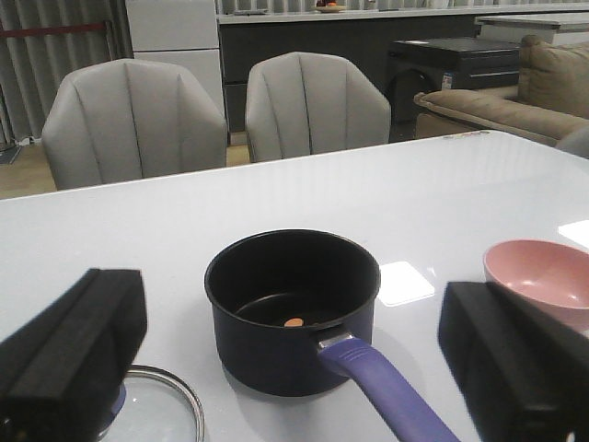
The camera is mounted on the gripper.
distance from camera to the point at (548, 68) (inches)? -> 66.5 inches.
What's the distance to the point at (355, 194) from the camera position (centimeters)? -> The camera is 81.2 centimeters from the point at (355, 194).
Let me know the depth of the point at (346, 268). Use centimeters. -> I'd say 48.5 centimeters.
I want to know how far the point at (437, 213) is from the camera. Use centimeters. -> Around 73.9 centimeters.
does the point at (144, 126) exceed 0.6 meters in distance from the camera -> yes
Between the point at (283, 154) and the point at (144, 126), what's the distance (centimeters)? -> About 41.8 centimeters apart.
